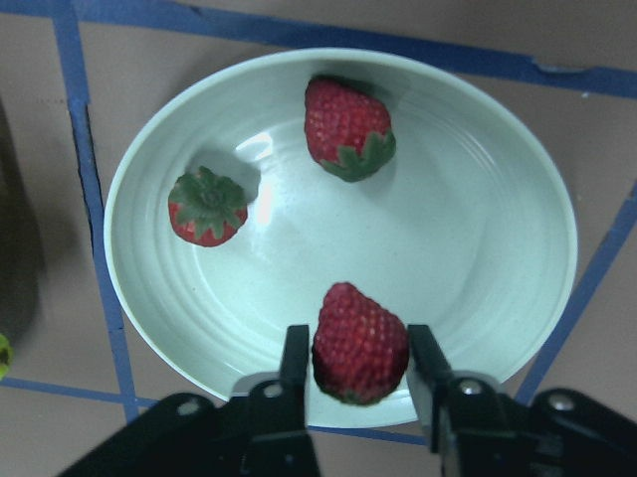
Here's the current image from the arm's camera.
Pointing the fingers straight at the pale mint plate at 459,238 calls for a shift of 0.046 m right and 0.028 m up.
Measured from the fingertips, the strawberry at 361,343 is 0.027 m away.
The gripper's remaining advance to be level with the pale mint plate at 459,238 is 0.054 m.
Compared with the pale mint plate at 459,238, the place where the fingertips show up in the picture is lower.
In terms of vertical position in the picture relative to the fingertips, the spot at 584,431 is further down.
